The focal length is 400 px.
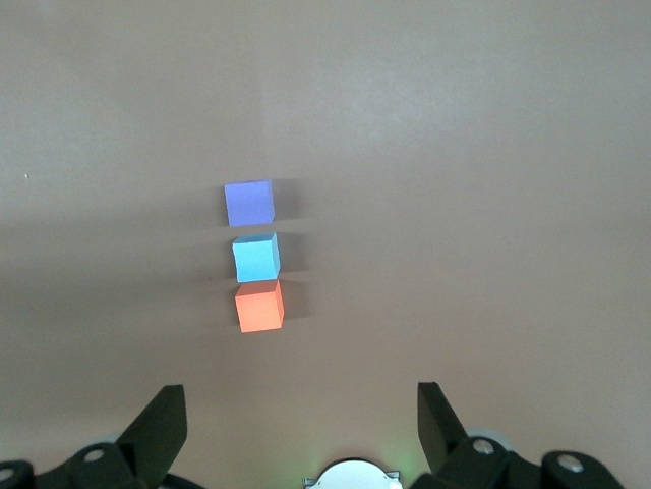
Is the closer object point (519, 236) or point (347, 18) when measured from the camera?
point (347, 18)

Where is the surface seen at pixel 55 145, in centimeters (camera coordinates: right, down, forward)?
(-41.2, -15.2, 58.9)

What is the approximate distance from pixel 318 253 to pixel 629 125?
521mm

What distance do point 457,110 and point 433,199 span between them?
5.39 inches

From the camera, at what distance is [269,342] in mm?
683

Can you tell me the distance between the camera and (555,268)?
2.166 feet

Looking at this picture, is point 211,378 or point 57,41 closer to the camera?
point 57,41

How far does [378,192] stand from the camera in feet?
2.036

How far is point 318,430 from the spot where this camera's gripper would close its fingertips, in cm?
63.4

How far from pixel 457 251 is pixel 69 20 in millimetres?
668

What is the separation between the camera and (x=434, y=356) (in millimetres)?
697

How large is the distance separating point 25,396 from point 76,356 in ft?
0.423

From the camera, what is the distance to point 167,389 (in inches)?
5.77

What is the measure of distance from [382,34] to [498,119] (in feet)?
0.709

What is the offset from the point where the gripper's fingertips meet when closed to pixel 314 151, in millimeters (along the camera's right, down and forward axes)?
(-9, -204, 438)

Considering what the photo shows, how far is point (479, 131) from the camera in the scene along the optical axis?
60.0cm

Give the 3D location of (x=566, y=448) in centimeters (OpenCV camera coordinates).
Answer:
(46.1, 39.2, 75.6)

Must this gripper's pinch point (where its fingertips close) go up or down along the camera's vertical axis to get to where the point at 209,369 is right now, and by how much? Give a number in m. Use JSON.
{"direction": "down", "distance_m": 0.157}

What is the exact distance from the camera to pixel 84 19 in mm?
548

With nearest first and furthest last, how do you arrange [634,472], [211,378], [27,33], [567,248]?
[27,33] → [567,248] → [211,378] → [634,472]

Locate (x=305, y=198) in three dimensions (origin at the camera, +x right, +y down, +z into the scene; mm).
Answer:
(-35, -75, 620)

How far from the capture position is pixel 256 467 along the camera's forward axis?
0.749m

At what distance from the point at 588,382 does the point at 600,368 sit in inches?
1.35

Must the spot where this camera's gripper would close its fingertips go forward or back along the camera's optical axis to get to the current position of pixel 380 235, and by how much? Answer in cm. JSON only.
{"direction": "forward", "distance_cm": 47.5}

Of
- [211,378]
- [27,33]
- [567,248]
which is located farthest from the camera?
[211,378]

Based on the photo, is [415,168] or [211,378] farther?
[211,378]

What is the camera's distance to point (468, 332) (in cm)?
68.7
